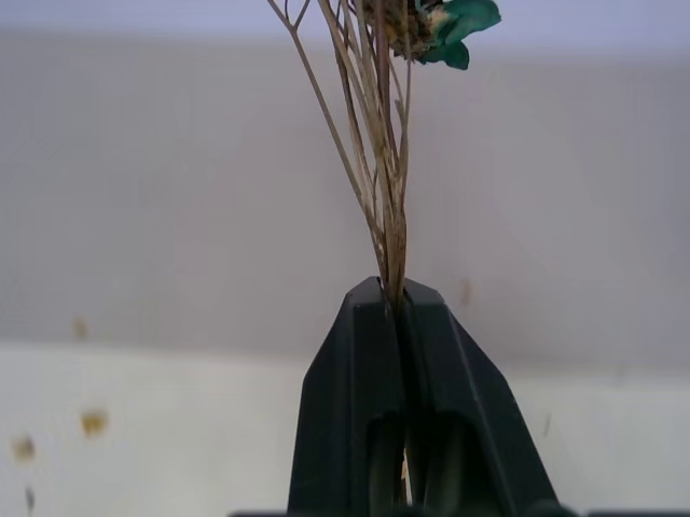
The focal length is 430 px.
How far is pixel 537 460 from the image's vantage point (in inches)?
2.37

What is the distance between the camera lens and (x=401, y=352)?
0.07 m

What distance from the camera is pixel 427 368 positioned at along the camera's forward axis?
0.216 feet

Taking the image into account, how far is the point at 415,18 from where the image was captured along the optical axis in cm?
9.3

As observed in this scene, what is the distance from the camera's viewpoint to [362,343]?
71mm

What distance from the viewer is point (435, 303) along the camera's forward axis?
7.9 cm

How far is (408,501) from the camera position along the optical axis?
71 millimetres

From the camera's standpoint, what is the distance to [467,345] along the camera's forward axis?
71 mm
